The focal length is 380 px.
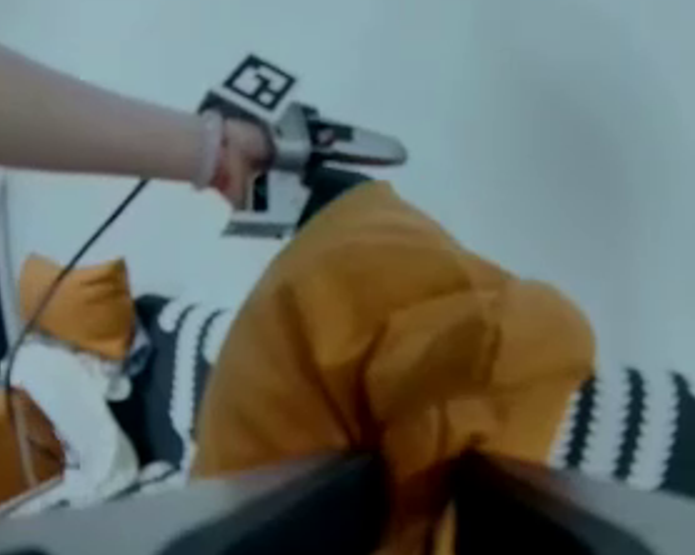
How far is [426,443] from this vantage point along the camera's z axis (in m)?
0.096

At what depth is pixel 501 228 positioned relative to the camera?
1.596 feet

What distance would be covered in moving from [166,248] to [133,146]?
1.689ft

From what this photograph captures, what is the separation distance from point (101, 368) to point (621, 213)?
0.896 m

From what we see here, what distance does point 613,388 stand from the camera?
1.316ft

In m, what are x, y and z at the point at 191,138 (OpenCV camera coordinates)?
(-0.136, -0.117, 0.307)

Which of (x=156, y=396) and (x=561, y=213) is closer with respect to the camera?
(x=561, y=213)

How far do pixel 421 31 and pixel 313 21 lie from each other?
188 millimetres

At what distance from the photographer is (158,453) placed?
2.203 ft

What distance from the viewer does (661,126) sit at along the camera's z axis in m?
0.369

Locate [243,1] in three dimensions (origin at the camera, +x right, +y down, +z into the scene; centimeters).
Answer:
(-20.7, -50.4, 60.4)

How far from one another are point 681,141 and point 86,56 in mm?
1282

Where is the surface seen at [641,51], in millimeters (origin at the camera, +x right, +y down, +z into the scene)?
(380, -308, 360)

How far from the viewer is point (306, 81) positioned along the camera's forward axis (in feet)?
1.888

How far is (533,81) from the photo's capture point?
0.433 metres

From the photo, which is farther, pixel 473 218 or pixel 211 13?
pixel 211 13

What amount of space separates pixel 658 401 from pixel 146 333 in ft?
2.767

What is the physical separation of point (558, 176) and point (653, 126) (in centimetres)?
15.0

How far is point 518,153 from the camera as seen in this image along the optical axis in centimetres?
46.0

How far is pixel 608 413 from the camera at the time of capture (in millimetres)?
393

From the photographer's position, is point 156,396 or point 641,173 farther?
point 156,396
